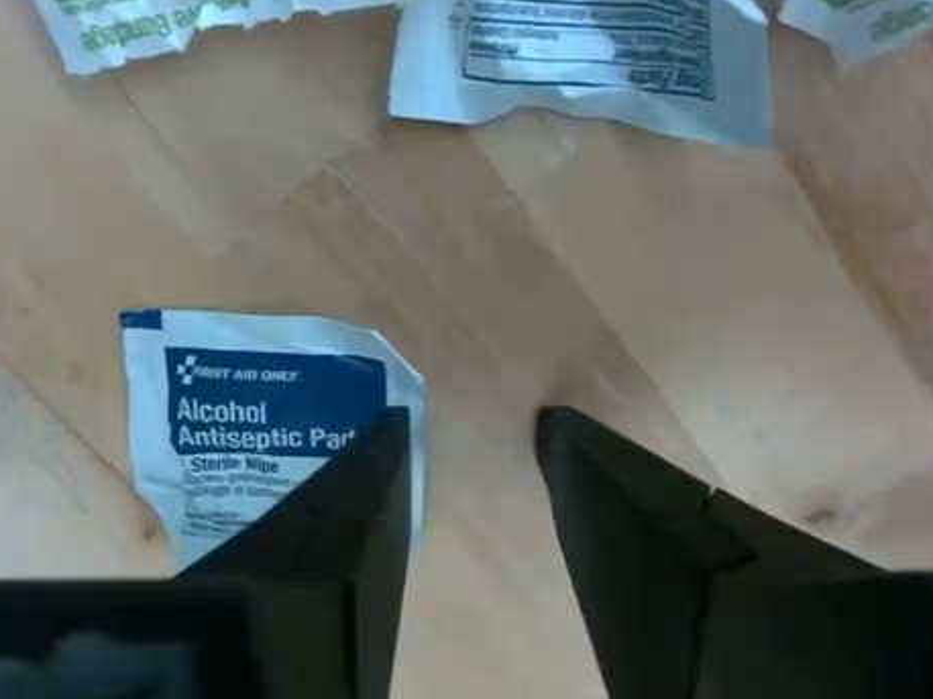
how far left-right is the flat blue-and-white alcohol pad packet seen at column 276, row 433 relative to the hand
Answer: Probably 37 mm left.
